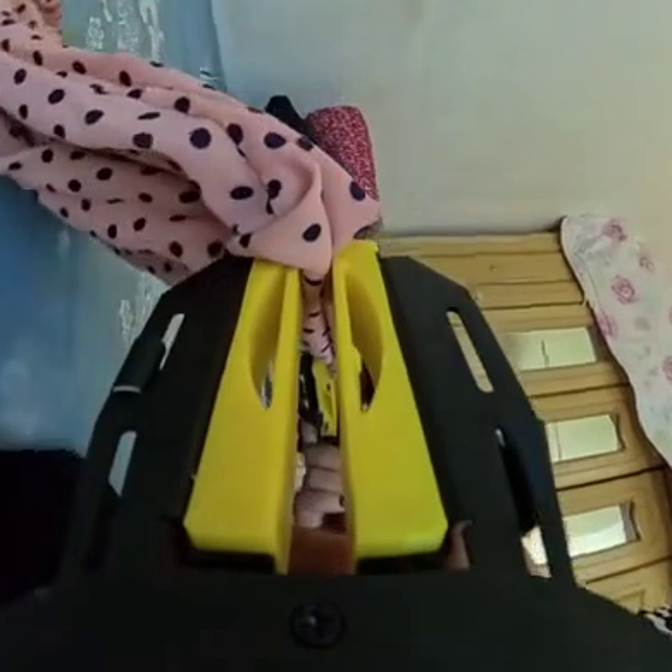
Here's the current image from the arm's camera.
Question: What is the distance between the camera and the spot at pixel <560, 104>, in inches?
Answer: Estimated at 54.4 inches.

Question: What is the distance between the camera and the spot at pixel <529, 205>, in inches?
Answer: Estimated at 77.6 inches.

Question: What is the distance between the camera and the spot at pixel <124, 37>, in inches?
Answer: Estimated at 20.1 inches.

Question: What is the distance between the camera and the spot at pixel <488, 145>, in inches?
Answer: Estimated at 61.9 inches.

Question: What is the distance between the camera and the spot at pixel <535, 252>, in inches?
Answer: Estimated at 80.6 inches.

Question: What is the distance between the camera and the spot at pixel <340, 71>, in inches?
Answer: Estimated at 47.9 inches.

